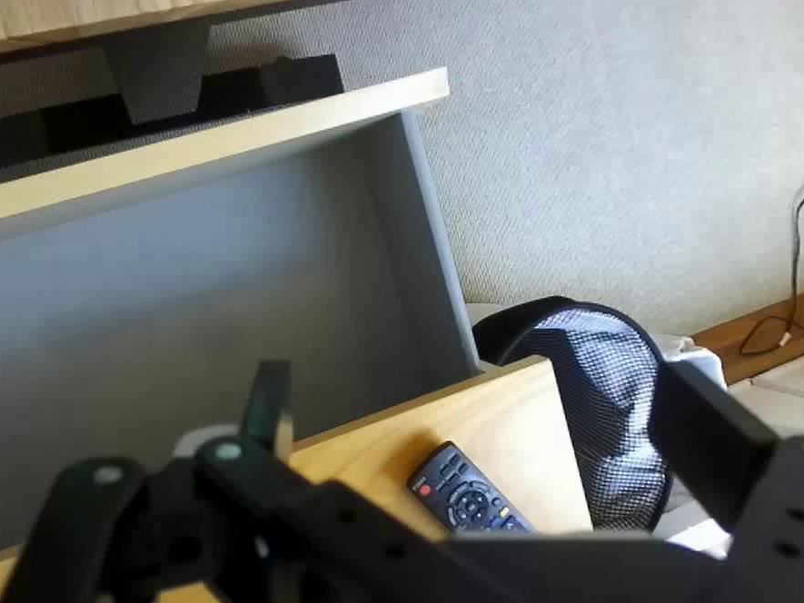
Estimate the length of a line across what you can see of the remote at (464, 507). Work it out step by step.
Physical span ≈ 4.7 cm
Opposite edges: (447, 525), (491, 481)
Span in pixels = √((491 - 447)² + (525 - 481)²) = 62 px
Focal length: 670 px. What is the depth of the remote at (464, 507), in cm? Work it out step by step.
Distance = focal length × physical span / span in pixels = 670 × 4.7 / 62 = 50.8 cm
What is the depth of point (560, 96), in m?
1.288
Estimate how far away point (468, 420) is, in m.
0.531
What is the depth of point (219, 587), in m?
0.114
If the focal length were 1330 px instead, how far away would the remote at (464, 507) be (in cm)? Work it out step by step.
Distance = focal length × physical span / span in pixels = 1330 × 4.7 / 62 = 100.8 cm
